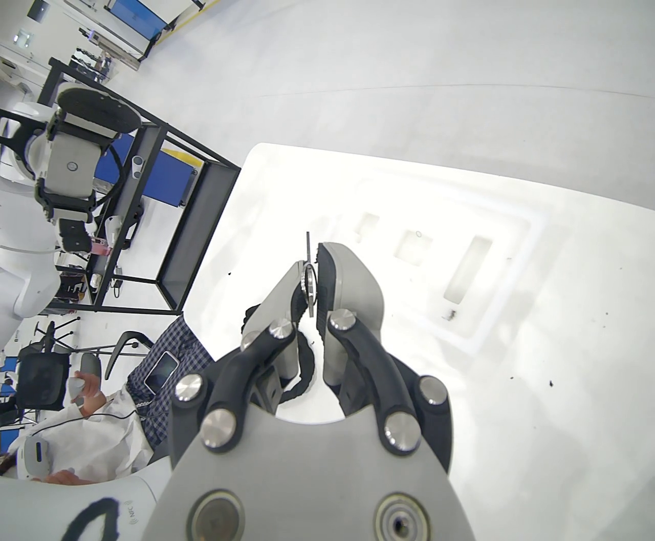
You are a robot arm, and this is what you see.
1. Depth to the small silver key near (308, 277), please.
A: 115 mm
B: 57 mm
A
2. What depth does the camera see the point at (251, 335) at?
A: 87 mm
B: 136 mm
A
3. The point at (328, 110) is how far from the camera?
A: 628 mm
B: 933 mm
C: 1387 mm
C
4. Where along the depth axis is the point at (144, 297), counting from the camera?
A: 5005 mm
B: 2312 mm
C: 10832 mm
B
